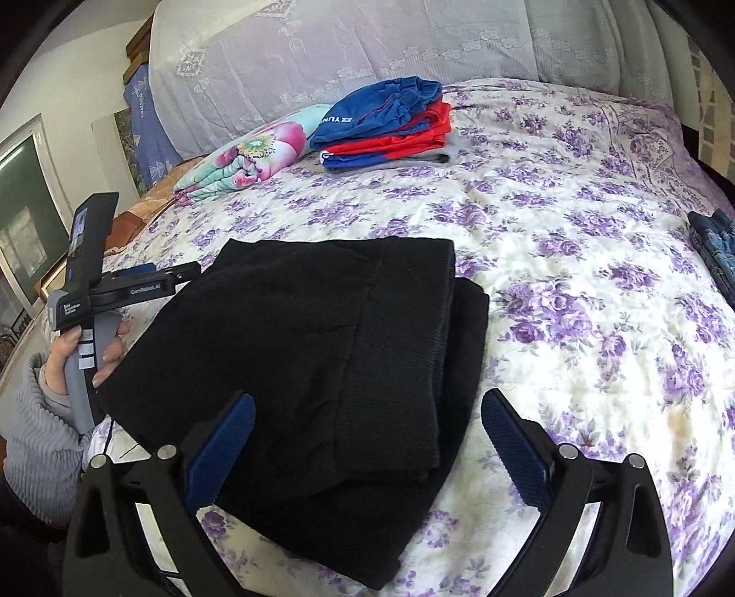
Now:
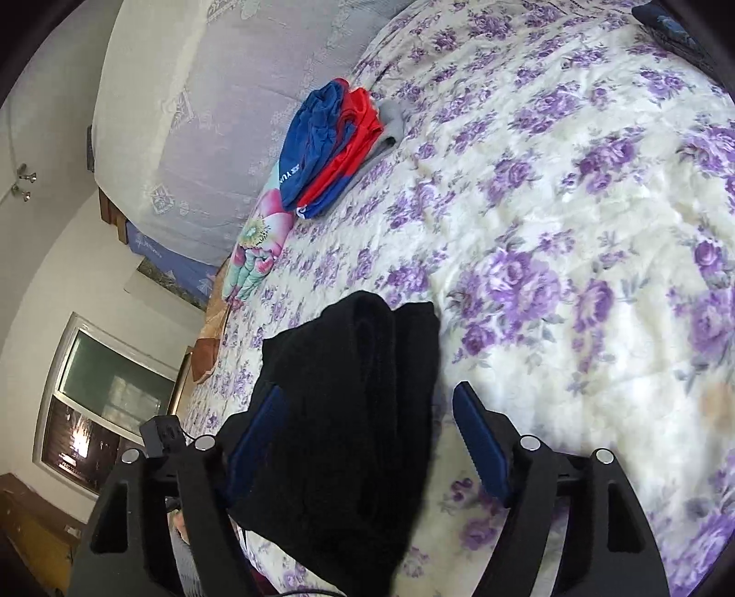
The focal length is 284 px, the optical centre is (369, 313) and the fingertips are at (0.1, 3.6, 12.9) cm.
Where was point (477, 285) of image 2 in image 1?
[529, 296]
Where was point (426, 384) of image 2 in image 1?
[483, 345]
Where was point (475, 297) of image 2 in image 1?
[526, 303]
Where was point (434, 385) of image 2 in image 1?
[480, 352]
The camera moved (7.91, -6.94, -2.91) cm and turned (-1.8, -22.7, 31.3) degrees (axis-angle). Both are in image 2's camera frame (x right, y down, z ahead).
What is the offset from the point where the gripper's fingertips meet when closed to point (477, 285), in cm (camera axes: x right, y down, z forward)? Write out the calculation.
In image 1: (529, 296)
Lens distortion: too large to triangulate
Depth ~ 14.7 cm
Right of the camera ~ 5.9 cm
Down from the camera ~ -1.5 cm
From the fingertips = (right, down, depth) - fingertips = (5.9, -1.5, 14.7) - (0.1, 3.6, 12.9) = (5.8, -5.1, 1.8) cm
Between the fingers? no
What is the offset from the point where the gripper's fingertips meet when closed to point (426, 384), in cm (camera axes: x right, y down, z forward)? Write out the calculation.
In image 1: (483, 345)
Lens distortion: small
Corrected for the turn = (483, 345) rotated by (1.8, 22.7, -31.3) degrees = (640, 225)
Disparity in x = 640 - 426 = 214 px
Pixels from centre = 640 - 369 = 271 px
Depth = (focal length * move right - pixels from centre * move ahead) / disparity = (284 * 7.91 - 271 * (-2.91)) / 214 = (2246.44 - (-788.61)) / 214 = 3035.05 / 214 = 14.2 cm
Right of the camera ~ 2.9 cm
Down from the camera ~ 3.7 cm
From the fingertips = (right, down, depth) - fingertips = (2.9, 3.7, 14.2) - (0.1, 3.6, 12.9) = (2.8, 0.1, 1.3) cm
Between the fingers? maybe
